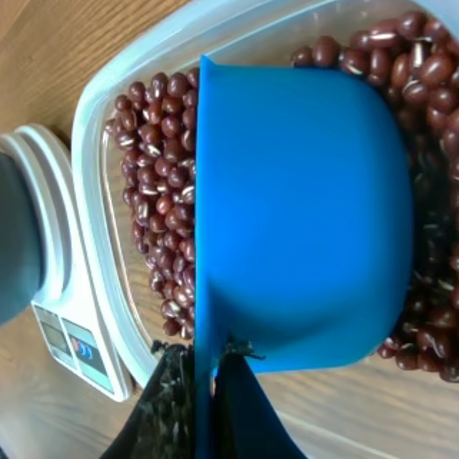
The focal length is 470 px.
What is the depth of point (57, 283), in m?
0.345
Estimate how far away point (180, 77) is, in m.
0.137
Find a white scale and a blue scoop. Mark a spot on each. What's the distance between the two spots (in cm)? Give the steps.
White scale: pixel (66, 308), depth ~ 36.9 cm
Blue scoop: pixel (303, 202), depth ~ 9.8 cm
Offset in the image plane ~ 16.3 cm
Depth offset = 36.9 - 9.8 = 27.1 cm
Distance = sqrt(offset in the image plane**2 + depth offset**2) = sqrt(16.3**2 + 27.1**2) = 31.6 cm
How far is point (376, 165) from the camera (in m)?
0.101
